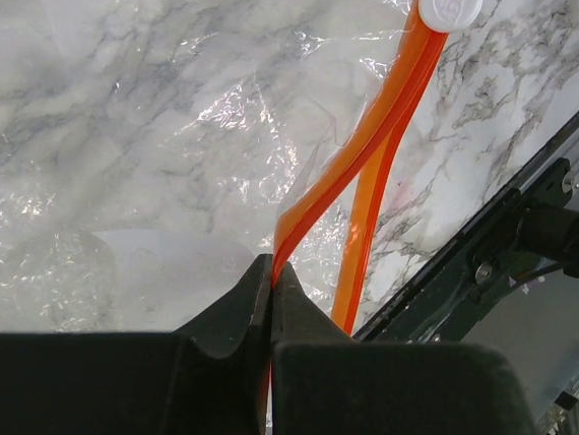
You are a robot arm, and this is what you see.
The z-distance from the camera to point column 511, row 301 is 54.2 cm.
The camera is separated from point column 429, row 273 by 43.5 cm.
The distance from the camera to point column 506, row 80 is 40.9 cm.
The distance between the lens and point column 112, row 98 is 22.9 cm.
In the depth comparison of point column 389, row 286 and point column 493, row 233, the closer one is point column 389, row 286.
